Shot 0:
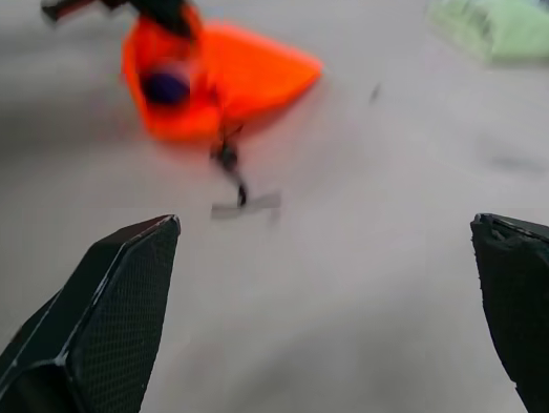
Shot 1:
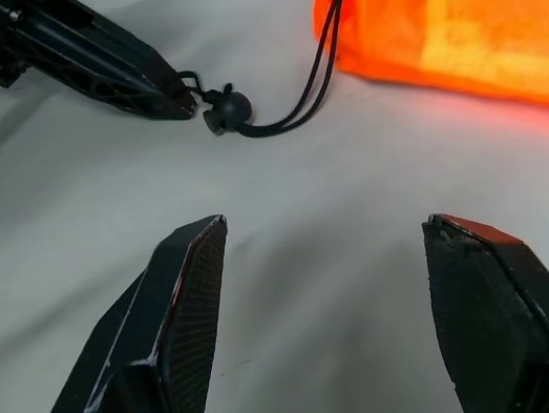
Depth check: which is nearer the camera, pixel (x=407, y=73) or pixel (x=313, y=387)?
That would be pixel (x=313, y=387).
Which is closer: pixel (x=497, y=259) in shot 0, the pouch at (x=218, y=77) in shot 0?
Pixel (x=497, y=259) in shot 0 is in front.
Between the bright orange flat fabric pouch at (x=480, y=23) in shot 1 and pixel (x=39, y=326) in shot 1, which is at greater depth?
The more distant is the bright orange flat fabric pouch at (x=480, y=23) in shot 1.
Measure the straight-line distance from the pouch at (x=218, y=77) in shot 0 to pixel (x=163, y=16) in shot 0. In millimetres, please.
Roughly 66 mm.
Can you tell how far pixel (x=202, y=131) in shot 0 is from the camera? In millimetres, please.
I'd say 319 mm.
